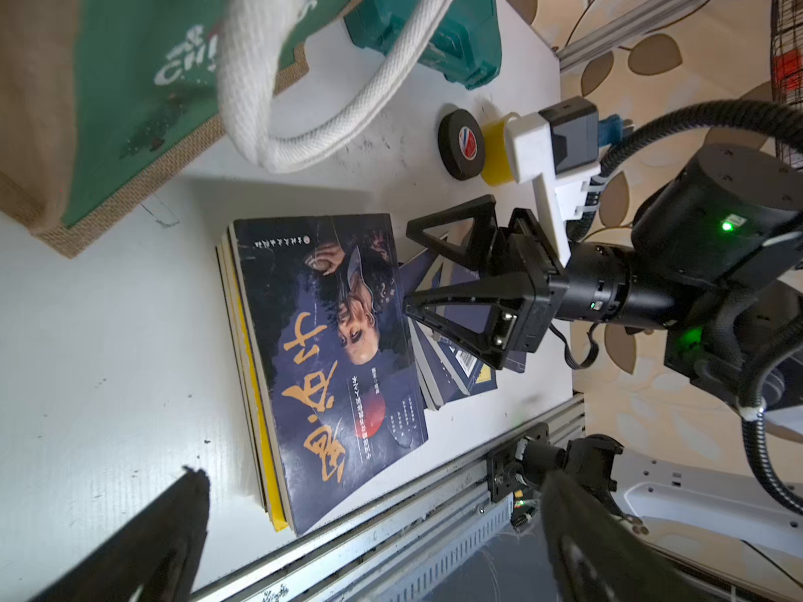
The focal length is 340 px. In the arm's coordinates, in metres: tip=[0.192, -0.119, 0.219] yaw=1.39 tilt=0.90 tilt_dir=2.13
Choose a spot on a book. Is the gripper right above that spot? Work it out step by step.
Book: at (318, 283)
Spot straight below the gripper: (184, 393)
Offset right in the picture: about 0.074 m
Offset up in the picture: about 0.078 m
Picture right, in the arm's axes = (cos(yaw), sin(yaw)) = (cos(1.39), sin(1.39)) = (0.180, 0.984)
Picture up, in the arm's axes = (-sin(yaw), cos(yaw)) = (-0.984, 0.180)
Move = offset right * picture right + offset up * picture up = 0.074 * (0.180, 0.984) + 0.078 * (-0.984, 0.180) = (-0.063, 0.087) m
New position = tip + move = (0.192, -0.119) + (-0.063, 0.087) = (0.129, -0.032) m
Length of the move = sqrt((-0.063)^2 + 0.087^2) = 0.107 m
Lined up (within 0.02 m)? 0.107 >= 0.02, so no
